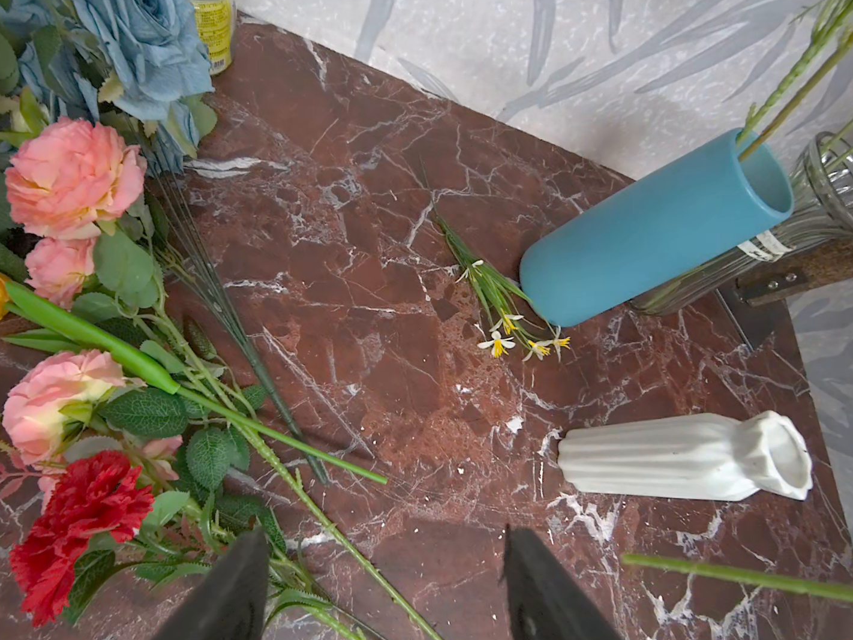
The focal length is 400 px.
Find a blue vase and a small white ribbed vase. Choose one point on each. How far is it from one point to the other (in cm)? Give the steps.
Blue vase: at (711, 200), depth ≈ 29.4 cm
Small white ribbed vase: at (707, 455), depth ≈ 29.0 cm
Offset across the image ≈ 17.3 cm
Depth offset = 29.4 − 29.0 = 0.4 cm
Total distance = √(offset across the image² + depth offset²) = √(17.3² + 0.4²) = 17.3 cm
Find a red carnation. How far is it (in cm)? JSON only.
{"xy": [99, 500], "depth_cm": 20.1}
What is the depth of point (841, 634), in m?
0.502
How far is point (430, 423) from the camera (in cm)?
37.8
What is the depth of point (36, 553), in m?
0.185
